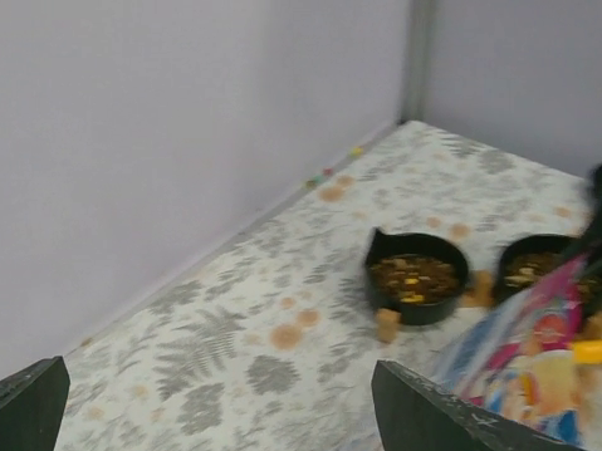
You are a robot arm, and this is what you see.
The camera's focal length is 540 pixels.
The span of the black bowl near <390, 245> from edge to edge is 11.9 centimeters.
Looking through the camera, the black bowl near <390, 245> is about 69.3 centimeters away.
